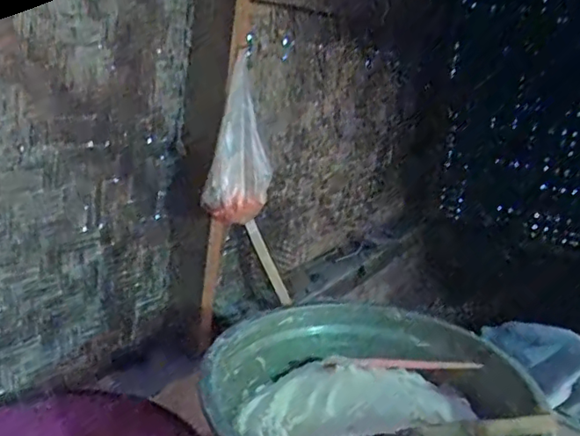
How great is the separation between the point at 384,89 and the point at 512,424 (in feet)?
4.778

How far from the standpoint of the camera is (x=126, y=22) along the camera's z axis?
1.002 meters

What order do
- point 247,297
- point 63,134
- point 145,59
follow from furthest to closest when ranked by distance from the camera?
1. point 247,297
2. point 145,59
3. point 63,134

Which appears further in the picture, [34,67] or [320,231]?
[320,231]

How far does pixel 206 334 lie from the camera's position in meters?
1.257

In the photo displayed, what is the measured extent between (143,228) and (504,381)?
2.338 feet

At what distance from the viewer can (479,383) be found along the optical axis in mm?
838

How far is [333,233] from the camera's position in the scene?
74.96 inches

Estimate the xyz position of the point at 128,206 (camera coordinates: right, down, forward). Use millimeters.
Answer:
(-301, -22, 1121)

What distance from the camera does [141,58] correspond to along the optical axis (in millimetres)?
1066

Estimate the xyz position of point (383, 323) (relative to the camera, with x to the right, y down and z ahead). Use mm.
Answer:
(143, 161, 920)

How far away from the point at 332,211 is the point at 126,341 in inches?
33.91

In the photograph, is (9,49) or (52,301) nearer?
(9,49)

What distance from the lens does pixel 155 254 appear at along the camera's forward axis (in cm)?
122.7

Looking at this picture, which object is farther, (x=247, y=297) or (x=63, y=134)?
(x=247, y=297)

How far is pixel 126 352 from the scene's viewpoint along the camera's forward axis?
1.205 m

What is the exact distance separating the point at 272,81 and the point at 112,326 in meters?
0.663

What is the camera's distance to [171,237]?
1245mm

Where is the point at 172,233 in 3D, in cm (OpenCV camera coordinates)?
(-24.3, 3.2, 124.3)

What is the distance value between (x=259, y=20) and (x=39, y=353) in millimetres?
829

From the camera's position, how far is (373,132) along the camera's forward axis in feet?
6.906

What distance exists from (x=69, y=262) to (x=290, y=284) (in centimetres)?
79.9

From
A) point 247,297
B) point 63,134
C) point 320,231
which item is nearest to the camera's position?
point 63,134
